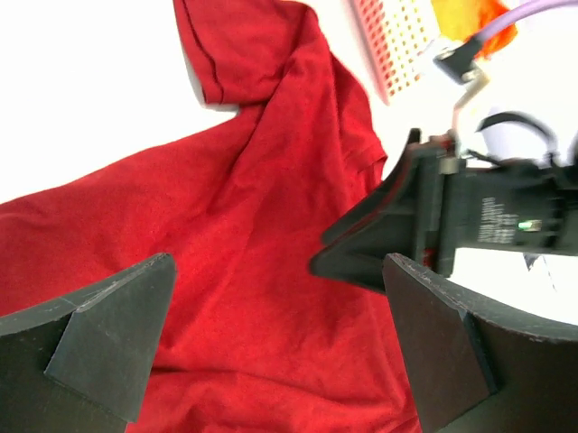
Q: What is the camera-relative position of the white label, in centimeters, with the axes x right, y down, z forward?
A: [13.0, 0.3, 22.0]
